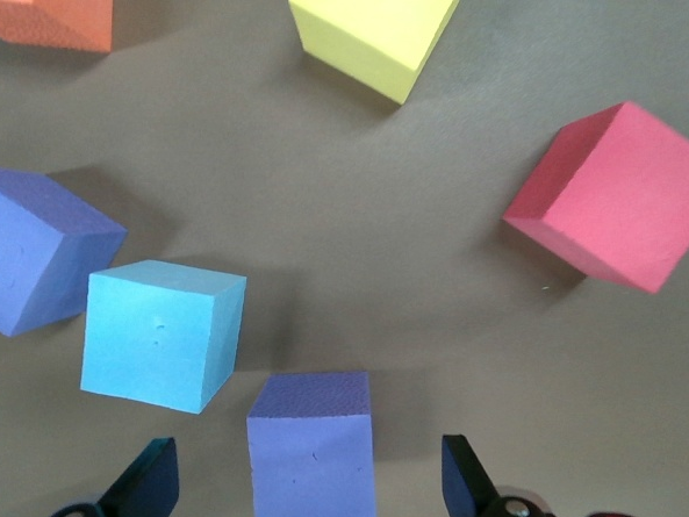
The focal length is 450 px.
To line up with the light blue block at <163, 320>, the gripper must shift left.
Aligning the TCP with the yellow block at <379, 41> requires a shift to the right.
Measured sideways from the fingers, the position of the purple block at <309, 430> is 0.1 inches left.
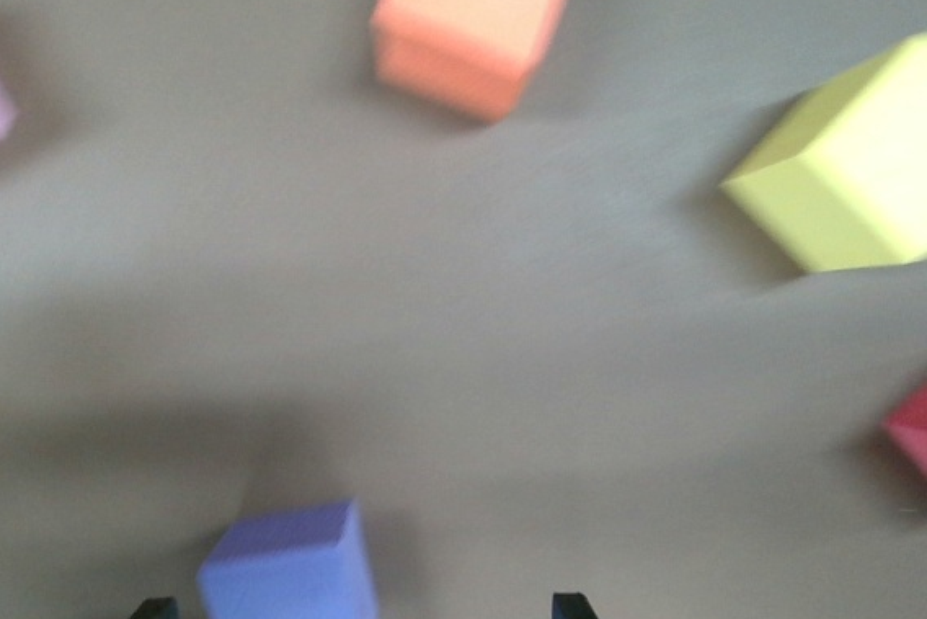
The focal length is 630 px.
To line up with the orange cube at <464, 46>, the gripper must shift right.
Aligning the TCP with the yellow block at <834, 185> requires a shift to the right.
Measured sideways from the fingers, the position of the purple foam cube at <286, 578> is 1.5 inches left.
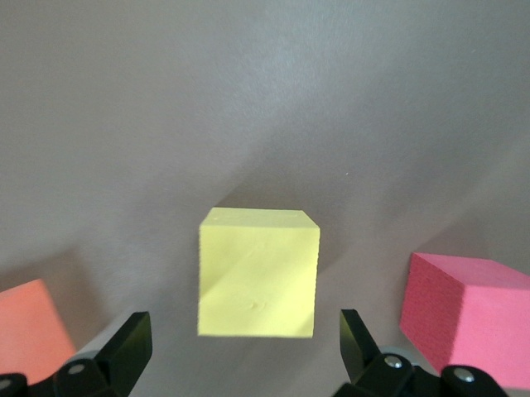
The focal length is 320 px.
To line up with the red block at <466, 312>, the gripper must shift right.
